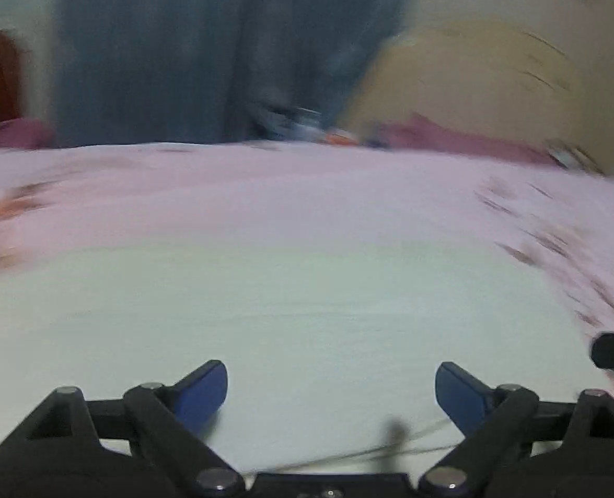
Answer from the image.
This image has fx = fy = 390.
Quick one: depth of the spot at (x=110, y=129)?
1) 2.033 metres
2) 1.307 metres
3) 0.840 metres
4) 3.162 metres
2
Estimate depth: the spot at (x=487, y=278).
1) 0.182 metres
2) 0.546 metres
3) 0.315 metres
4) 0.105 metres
3
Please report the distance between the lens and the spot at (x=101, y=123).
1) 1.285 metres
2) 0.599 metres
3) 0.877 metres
1
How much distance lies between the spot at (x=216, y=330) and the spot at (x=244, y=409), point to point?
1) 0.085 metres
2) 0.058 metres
2
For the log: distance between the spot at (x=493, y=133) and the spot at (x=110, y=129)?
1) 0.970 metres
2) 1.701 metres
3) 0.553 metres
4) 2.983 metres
2
